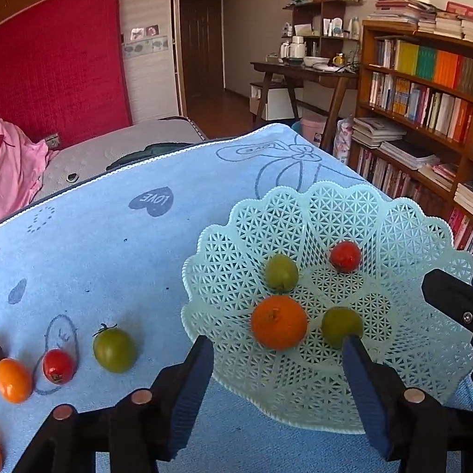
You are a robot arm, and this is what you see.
Which edge should a side-to-side scan start from, right or left, if the orange at (279, 318) is meant to come ahead of the green tomato at (114, 349)?
A. left
B. right
=> B. right
A crop window is centered on the red tomato at (57, 364). To re-center it on the orange at (279, 318), which way should it slide, right or left?
A. left
B. right
=> B. right
With 12 o'clock as straight ahead, which is closer to the direction of the red tomato at (57, 364) for a viewer at the camera looking where it looks: 9 o'clock or 3 o'clock?
A. 3 o'clock
B. 9 o'clock
=> B. 9 o'clock
